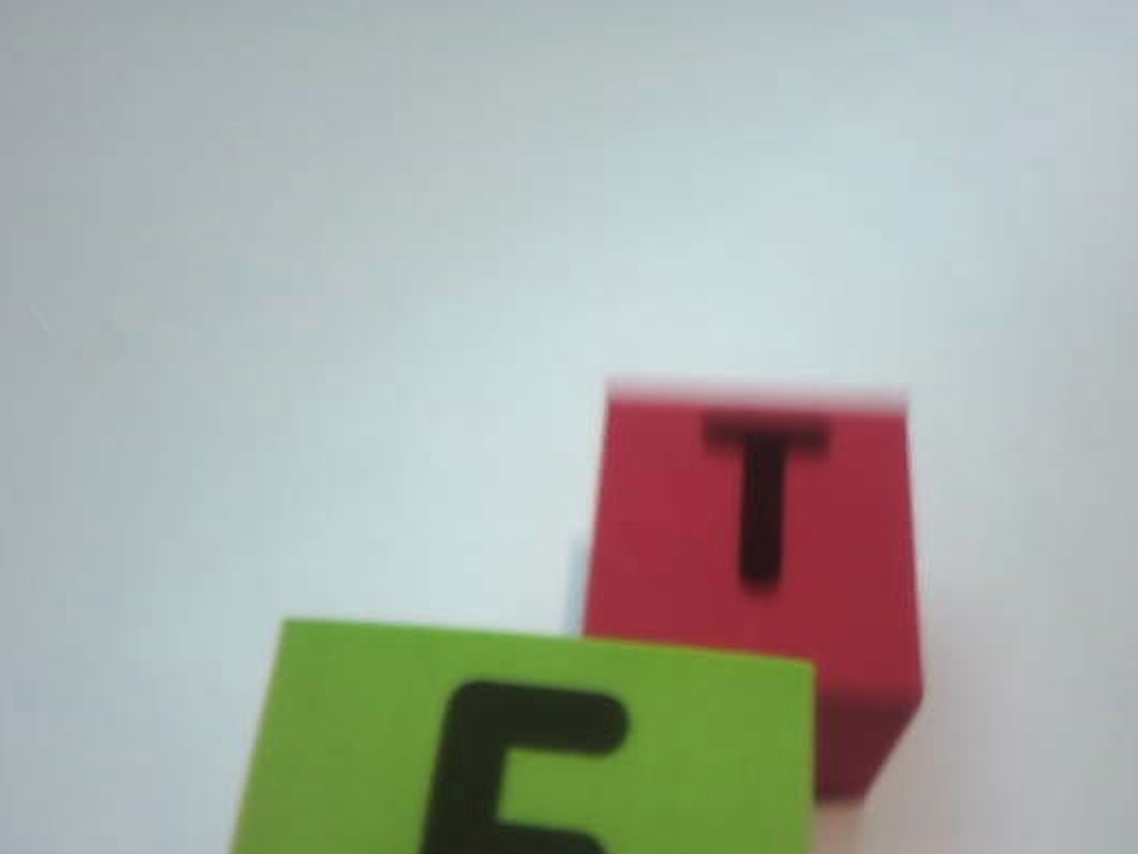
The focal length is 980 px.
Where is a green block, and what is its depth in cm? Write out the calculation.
Location: (650, 809)
Edges: (237, 831), (808, 845)
Size in pixels = √((808 − 237)² + (845 − 831)²) = 571 px
Actual size ≈ 5.0 cm
Distance = focal length × actual size ÷ size in pixels = 980 × 5.0 ÷ 571 = 8.6 cm
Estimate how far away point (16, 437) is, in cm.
23.4
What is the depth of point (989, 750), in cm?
18.9
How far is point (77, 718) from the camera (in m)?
0.199
